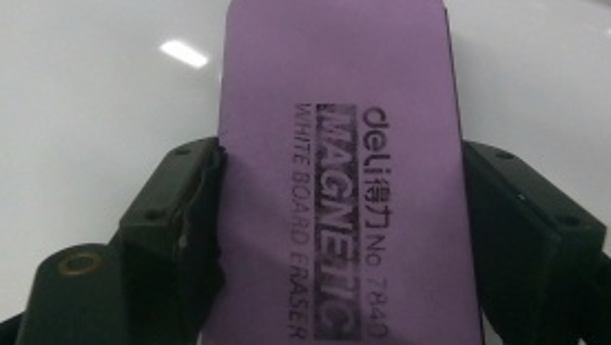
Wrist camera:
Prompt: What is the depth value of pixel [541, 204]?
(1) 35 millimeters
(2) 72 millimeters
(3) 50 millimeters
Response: (2) 72 millimeters

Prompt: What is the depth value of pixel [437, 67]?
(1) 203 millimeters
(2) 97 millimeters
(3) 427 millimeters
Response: (2) 97 millimeters

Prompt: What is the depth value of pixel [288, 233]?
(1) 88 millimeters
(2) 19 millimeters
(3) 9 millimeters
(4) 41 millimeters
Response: (1) 88 millimeters

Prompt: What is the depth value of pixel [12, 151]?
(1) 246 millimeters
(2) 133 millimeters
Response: (2) 133 millimeters

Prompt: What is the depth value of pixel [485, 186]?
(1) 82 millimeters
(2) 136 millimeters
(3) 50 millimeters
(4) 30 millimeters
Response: (1) 82 millimeters

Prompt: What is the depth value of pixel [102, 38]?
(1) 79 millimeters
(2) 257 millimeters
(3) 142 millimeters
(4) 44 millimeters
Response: (3) 142 millimeters

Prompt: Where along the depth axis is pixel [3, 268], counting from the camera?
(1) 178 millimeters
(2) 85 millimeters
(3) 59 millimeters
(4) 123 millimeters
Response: (4) 123 millimeters

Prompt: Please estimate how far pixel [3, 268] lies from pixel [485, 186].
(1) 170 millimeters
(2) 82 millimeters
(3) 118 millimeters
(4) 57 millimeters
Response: (3) 118 millimeters

